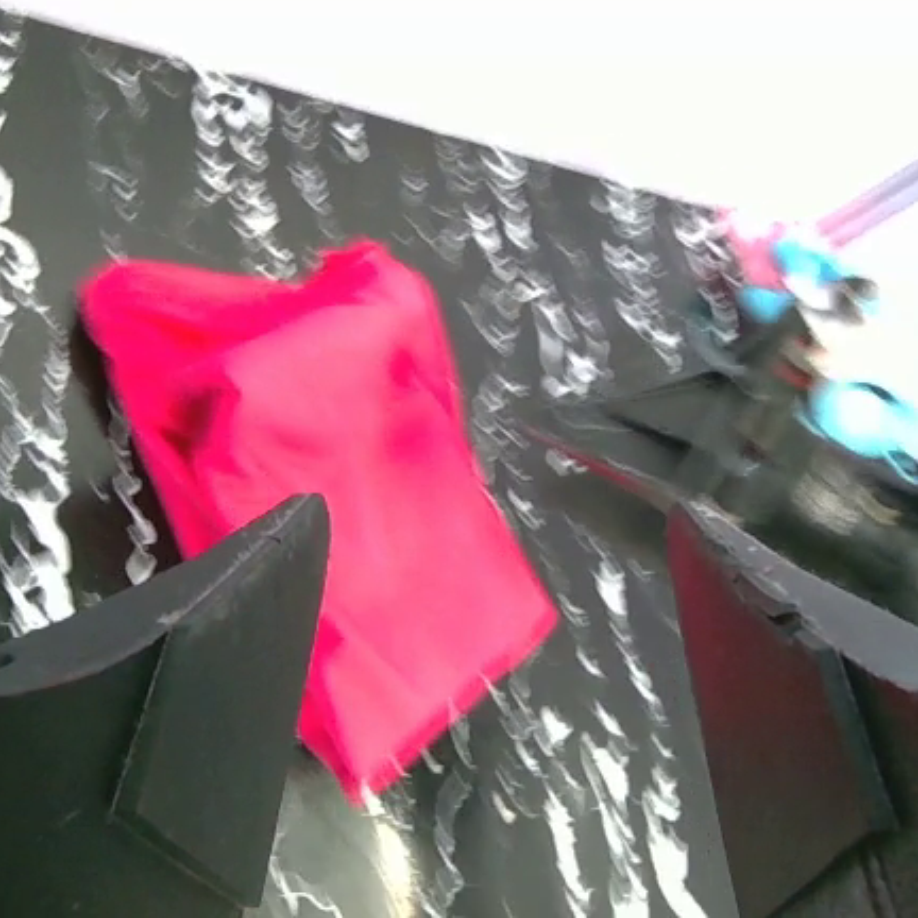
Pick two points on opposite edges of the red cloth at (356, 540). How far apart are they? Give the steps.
True size ≈ 23.6 cm
Edge pixels: (245, 278), (438, 734)
Apparent size = √((438 − 245)² + (734 − 278)²) = 495 px
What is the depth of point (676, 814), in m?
0.488
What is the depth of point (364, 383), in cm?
39.3
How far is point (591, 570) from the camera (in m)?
0.521
